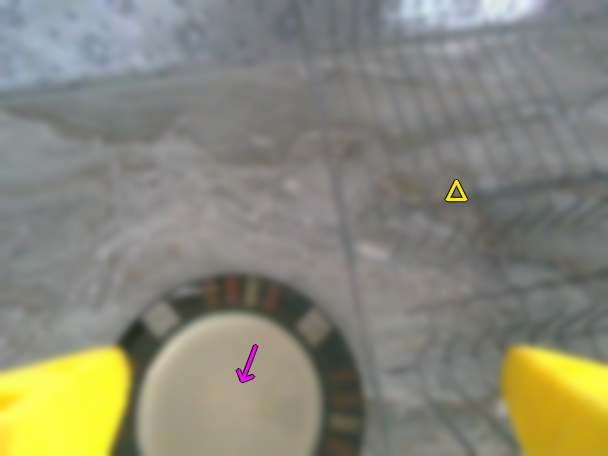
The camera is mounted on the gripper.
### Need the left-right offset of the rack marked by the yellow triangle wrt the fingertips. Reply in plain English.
About 6.1 inches to the right.

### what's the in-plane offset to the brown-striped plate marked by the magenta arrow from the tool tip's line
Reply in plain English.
2.4 inches to the left and 7.4 inches down, roughly.

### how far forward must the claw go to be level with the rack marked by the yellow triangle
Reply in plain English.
Around 12.2 inches to go.

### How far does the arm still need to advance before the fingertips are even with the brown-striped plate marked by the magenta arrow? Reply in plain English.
About 6.6 inches, forward only.

